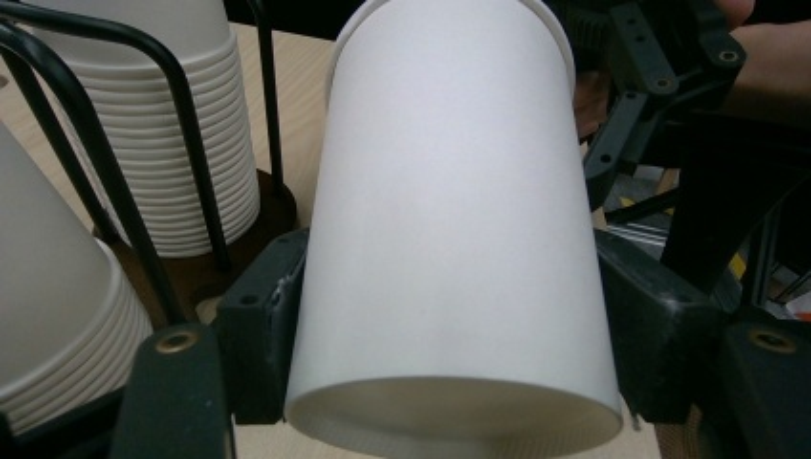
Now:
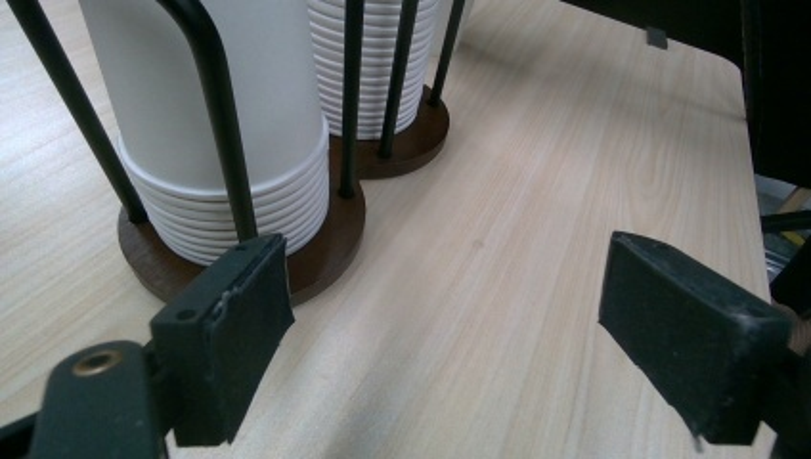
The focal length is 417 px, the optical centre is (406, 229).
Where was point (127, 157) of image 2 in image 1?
out of view
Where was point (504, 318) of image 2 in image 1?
hidden
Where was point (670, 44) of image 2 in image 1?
hidden
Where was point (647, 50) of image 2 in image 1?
hidden
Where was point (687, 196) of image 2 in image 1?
hidden
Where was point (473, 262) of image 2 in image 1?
hidden
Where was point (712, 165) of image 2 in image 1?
hidden
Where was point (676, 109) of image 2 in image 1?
hidden
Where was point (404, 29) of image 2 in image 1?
[193, 150]
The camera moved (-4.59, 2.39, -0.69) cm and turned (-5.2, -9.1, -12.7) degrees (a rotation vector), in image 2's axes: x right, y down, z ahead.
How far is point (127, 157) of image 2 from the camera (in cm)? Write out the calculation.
Same point in image 1: out of view, so can't triangulate
Depth by eye ≈ 14.2 cm
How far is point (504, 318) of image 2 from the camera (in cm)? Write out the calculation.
Same point in image 1: hidden, so can't triangulate
Depth by eye ≈ 18.8 cm
